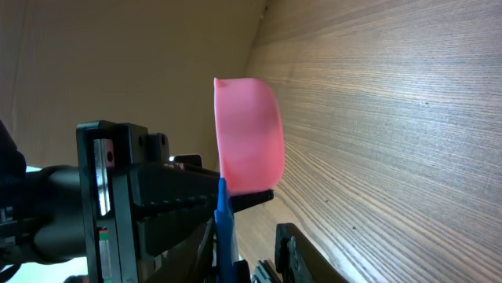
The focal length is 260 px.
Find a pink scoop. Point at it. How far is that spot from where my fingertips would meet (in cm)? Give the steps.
Where the fingertips would meet: at (247, 234), depth ≈ 9.5 cm
Pink scoop: at (249, 137), depth ≈ 12.9 cm
Ahead = object depth - fingertip depth = 12.9 - 9.5 = 3.4 cm
Right of the fingertips ≈ 0.1 cm
Down from the fingertips ≈ -3.7 cm
Total distance = sqrt(ahead^2 + right^2 + down^2) = sqrt(3.4^2 + 0.1^2 + (-3.7)^2) = 5.0 cm
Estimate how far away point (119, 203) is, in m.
0.127
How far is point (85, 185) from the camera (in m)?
0.130
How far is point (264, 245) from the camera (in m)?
0.529
